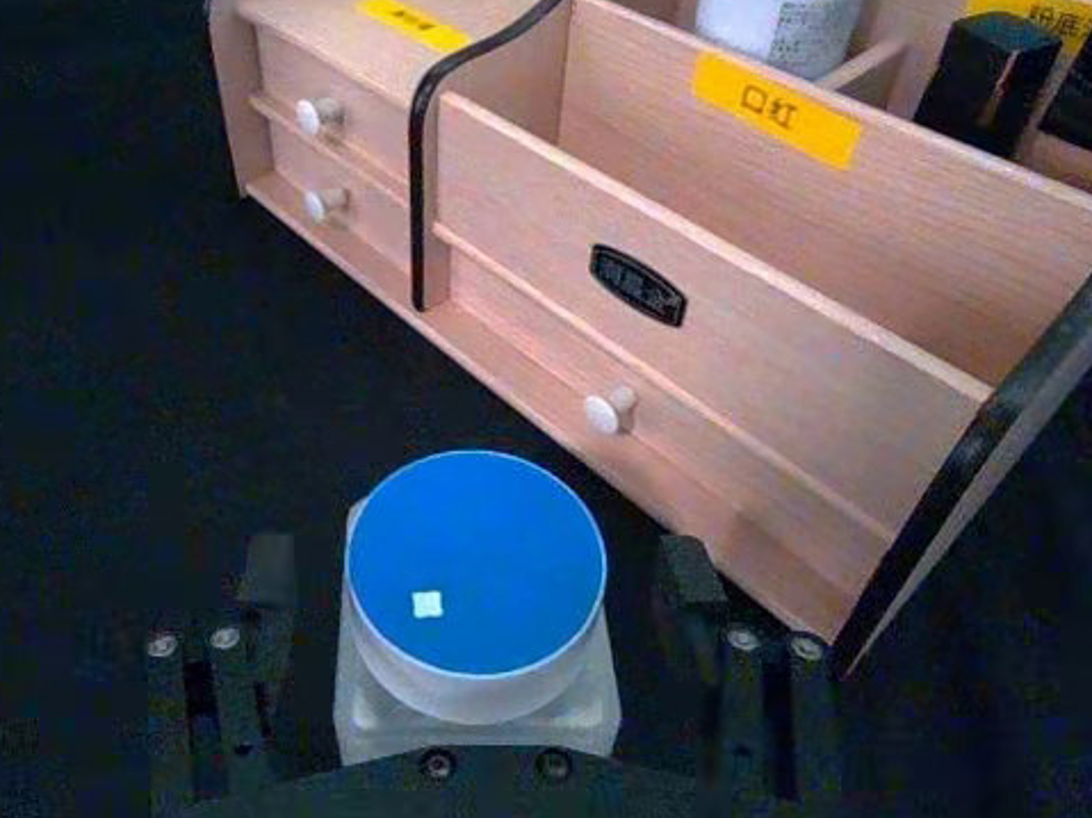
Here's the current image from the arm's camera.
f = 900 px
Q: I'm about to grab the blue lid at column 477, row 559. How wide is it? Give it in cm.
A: Around 5.2 centimetres
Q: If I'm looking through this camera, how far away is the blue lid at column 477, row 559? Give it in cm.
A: Around 18.4 centimetres
